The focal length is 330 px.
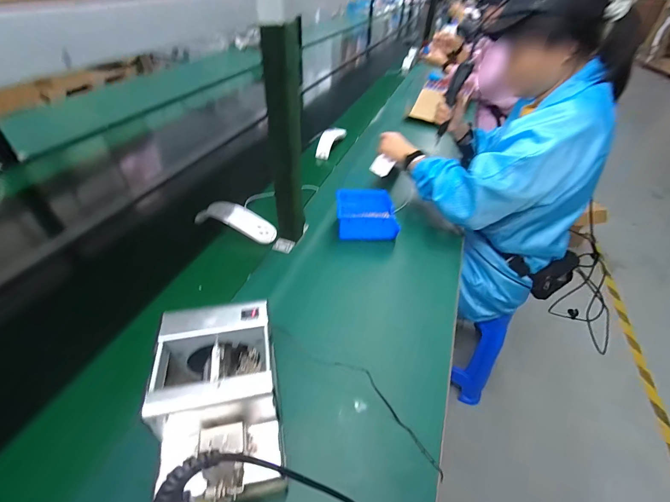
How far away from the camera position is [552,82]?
68.5 centimetres

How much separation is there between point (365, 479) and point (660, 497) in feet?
4.290

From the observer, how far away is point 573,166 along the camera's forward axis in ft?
2.122

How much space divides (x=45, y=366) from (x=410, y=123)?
59.92 inches

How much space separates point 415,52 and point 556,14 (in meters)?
1.629

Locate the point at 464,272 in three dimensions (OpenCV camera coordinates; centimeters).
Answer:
(35.8, 5.8, 89.6)

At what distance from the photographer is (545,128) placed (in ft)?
2.112

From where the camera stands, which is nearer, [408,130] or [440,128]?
[440,128]

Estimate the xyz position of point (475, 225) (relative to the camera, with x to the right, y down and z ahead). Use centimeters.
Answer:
(32.0, -5.9, 74.2)

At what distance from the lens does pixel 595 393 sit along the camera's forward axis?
133.0 cm

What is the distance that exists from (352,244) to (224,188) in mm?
1005

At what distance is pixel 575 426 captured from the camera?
1318mm

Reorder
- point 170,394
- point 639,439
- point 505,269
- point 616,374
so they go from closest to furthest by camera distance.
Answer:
point 170,394, point 505,269, point 639,439, point 616,374

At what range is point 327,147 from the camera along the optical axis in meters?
1.040

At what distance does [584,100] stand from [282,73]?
566mm

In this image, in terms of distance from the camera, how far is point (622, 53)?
639 mm

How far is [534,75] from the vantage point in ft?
2.307

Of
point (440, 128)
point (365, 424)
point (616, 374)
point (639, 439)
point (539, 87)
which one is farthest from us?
point (616, 374)

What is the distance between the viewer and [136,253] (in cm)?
130.5

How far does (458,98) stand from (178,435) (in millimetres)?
965

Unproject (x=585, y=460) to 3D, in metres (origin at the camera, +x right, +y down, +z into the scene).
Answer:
(0.956, 0.798, 1.239)

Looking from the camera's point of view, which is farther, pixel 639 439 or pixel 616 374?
pixel 616 374
